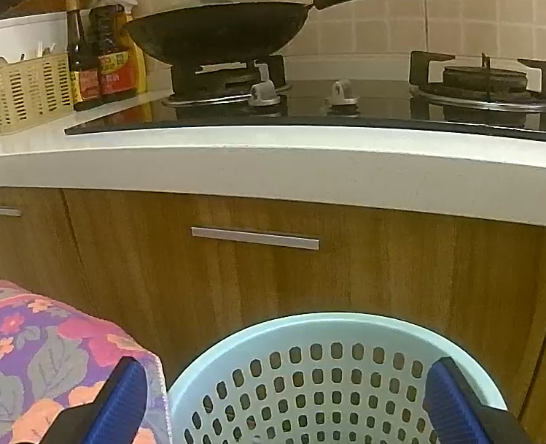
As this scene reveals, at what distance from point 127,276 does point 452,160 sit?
42.8 cm

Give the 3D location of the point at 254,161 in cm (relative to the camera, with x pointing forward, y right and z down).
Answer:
(40.4, -1.7, -5.5)

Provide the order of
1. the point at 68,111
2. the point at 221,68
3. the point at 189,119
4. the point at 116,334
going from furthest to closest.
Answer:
the point at 68,111, the point at 221,68, the point at 189,119, the point at 116,334

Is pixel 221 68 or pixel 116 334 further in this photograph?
pixel 221 68

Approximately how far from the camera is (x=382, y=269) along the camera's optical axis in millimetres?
410

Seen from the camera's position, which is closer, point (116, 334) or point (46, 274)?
point (116, 334)

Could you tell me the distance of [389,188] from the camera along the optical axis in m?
0.36

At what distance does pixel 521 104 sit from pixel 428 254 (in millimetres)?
270

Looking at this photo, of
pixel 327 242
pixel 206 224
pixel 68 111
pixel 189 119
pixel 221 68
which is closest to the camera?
pixel 327 242

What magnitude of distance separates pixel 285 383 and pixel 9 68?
0.78 metres

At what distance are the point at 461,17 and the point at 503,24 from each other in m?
0.08

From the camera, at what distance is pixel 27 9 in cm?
90.9

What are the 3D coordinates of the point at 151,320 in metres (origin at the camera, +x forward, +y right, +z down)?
(0.587, -0.166, 0.132)

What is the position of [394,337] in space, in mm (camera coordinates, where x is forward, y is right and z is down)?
(390, 110, 105)

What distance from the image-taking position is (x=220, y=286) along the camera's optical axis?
0.51 meters

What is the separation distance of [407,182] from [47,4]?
1001 millimetres

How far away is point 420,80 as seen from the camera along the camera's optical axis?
60.7 centimetres

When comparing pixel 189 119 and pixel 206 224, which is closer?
pixel 206 224

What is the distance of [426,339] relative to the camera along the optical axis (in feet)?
1.21

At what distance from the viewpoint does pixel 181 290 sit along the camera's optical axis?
1.758 ft

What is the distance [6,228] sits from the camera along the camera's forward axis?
2.174ft

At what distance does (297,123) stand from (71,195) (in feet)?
1.02

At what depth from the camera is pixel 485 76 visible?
516 millimetres
